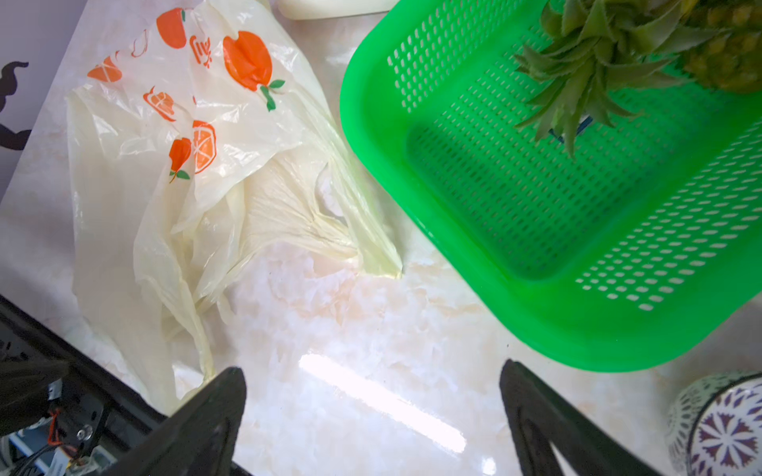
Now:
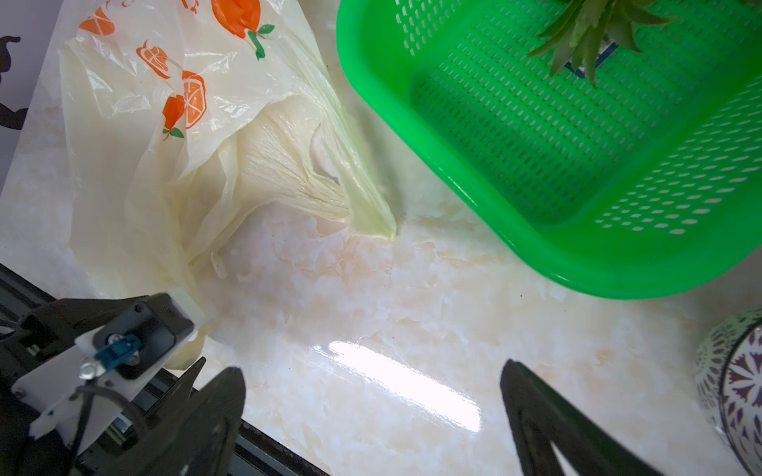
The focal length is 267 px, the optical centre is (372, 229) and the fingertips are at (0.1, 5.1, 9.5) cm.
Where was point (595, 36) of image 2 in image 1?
[572, 119]
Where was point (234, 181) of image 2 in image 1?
[241, 223]
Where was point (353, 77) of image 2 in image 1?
[353, 141]
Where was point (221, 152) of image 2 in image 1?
[229, 195]
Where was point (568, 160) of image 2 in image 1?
[551, 218]
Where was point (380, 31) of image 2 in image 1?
[380, 97]
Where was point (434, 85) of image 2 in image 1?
[429, 138]
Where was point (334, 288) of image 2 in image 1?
[328, 329]
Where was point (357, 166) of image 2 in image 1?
[364, 209]
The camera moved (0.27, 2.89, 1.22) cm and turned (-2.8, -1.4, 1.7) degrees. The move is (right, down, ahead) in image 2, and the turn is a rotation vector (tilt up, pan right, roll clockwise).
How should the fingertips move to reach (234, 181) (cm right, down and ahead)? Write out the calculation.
Match in image 1: (241, 223)
Lens distortion: small, but non-square pixels can throw off triangulation
Depth ≈ 29.1 cm
Right of the camera ≈ -15.0 cm
Down from the camera ≈ -4.8 cm
From the fingertips = (right, down, depth) − fingertips = (-15.0, -4.8, 29.1) − (0.1, 5.1, 9.5) = (-15.1, -9.9, 19.6) cm
If I closed now, would that point be between the fingertips? no
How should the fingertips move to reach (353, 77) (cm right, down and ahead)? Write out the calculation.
Match in image 1: (353, 141)
Lens distortion: small
With the camera's turn undone = (353, 141) rotated by (2.8, 1.4, -1.7) degrees = (356, 127)
Parallax in y = 127 − 77 = 50 px
Pixels from centre = 127 − 229 = -102 px
Depth = (focal length × move down − pixels from centre × move ahead) / parallax = (267 × 2.89 − (-102) × 1.22) / 50 = (771.63 − (-124.44)) / 50 = 896.07 / 50 = 17.9 cm
Right of the camera ≈ -1.2 cm
Down from the camera ≈ -9.5 cm
From the fingertips = (right, down, depth) − fingertips = (-1.2, -9.5, 17.9) − (0.1, 5.1, 9.5) = (-1.3, -14.6, 8.4) cm
If I closed now, would that point be between the fingertips? no
